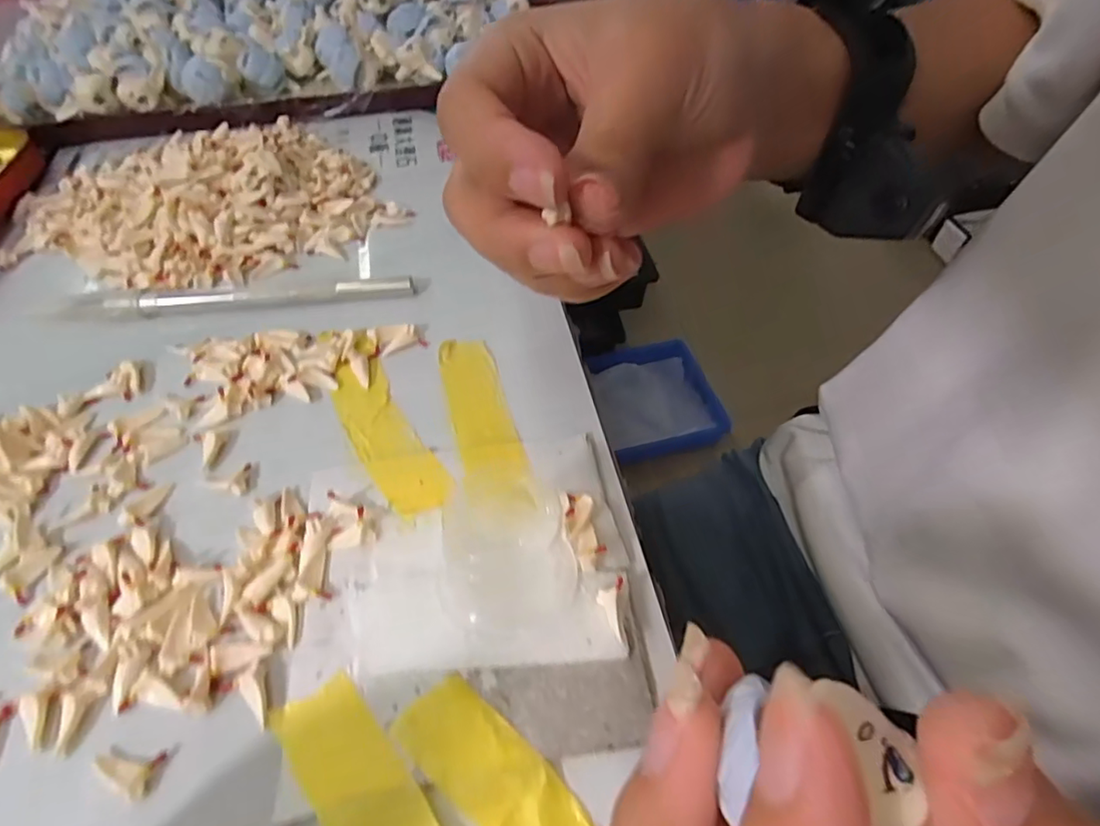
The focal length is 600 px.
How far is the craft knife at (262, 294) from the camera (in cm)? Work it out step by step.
Edges: (57, 308), (420, 290)
Actual span parallel to the image plane ~ 14.4 cm
Apparent span = sqrt((420 - 57)**2 + (308 - 290)**2) = 363 px
Distance = focal length * actual span / apparent span = 600 * 14.4 / 363 = 23.8 cm
